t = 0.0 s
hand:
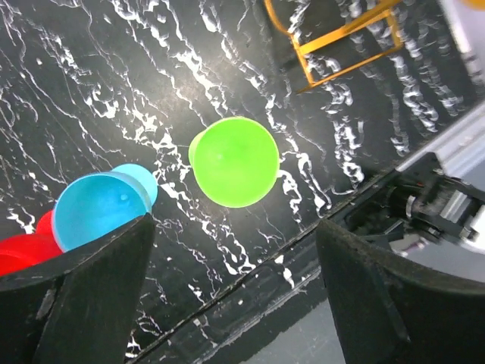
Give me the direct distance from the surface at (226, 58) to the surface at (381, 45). Approximately 24.9 cm
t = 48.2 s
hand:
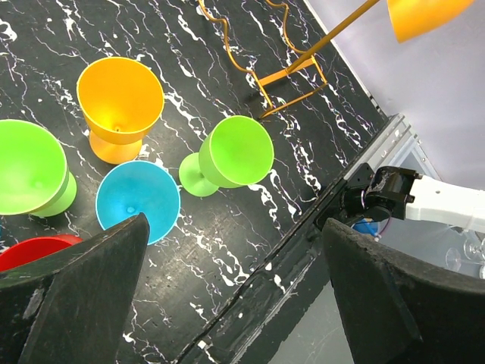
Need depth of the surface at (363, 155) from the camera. Approximately 65.6 cm
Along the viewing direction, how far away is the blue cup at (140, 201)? Approximately 39.0 cm
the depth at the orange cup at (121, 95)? Approximately 34.9 cm
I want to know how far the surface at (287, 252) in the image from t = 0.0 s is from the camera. Approximately 48.5 cm
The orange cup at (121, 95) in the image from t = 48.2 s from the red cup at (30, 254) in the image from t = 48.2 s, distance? Approximately 19.4 cm
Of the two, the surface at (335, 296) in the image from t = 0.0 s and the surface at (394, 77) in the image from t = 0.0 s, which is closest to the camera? The surface at (335, 296) in the image from t = 0.0 s
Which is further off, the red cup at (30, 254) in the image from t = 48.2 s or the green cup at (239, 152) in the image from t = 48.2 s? The green cup
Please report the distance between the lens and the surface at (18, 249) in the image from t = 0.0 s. Approximately 25.6 cm
